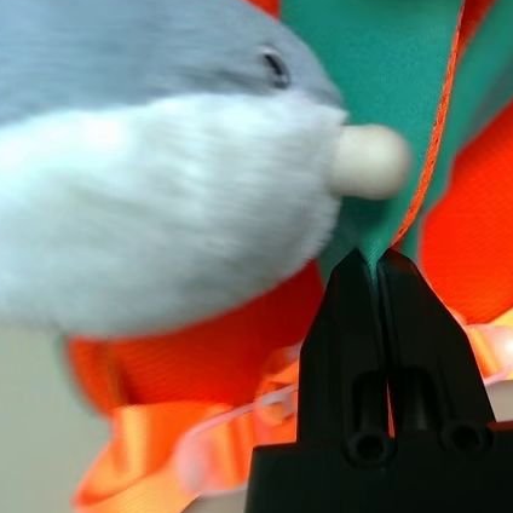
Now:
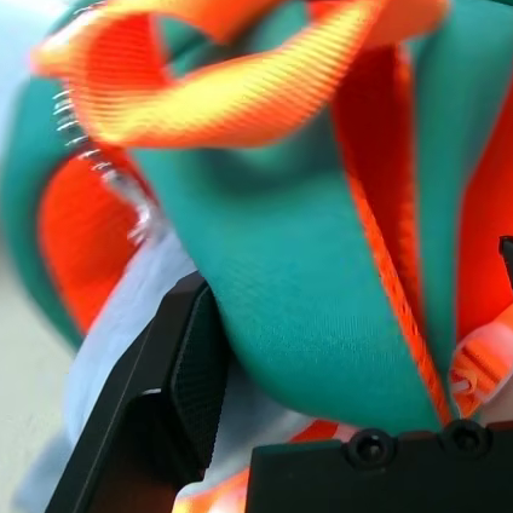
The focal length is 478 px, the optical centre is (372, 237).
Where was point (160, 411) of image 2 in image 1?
on the gripper
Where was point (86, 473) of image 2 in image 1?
on the gripper
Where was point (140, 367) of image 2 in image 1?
on the gripper
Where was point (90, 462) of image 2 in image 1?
on the gripper
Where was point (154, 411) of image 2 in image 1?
on the gripper
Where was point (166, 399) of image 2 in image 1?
on the gripper
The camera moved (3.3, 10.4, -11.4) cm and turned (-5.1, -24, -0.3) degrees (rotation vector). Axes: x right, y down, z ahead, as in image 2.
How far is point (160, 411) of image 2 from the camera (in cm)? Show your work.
Same point in image 1: it moves with the camera, so can't triangulate
Depth ≈ 8.2 cm
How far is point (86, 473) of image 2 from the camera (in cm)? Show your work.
Same point in image 1: it moves with the camera, so can't triangulate
Depth ≈ 6.8 cm
